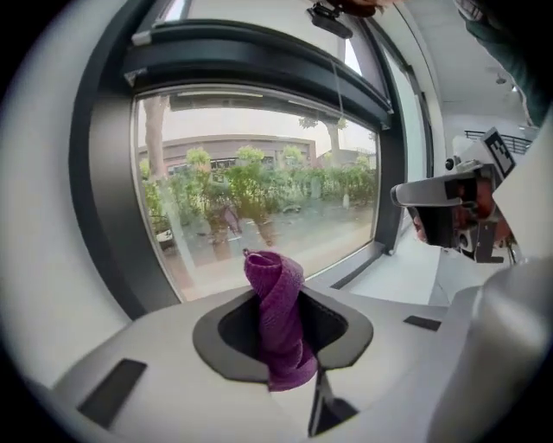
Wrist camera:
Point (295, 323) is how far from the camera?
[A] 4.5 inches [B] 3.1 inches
B
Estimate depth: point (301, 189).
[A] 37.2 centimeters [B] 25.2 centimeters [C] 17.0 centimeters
A
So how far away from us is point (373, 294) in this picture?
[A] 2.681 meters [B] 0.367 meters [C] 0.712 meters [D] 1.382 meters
B
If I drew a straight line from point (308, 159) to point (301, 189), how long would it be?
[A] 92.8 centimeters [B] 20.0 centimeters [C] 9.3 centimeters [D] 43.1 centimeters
C
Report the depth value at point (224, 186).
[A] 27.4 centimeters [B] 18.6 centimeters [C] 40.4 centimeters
A
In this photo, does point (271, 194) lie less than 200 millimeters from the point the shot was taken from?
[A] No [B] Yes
A
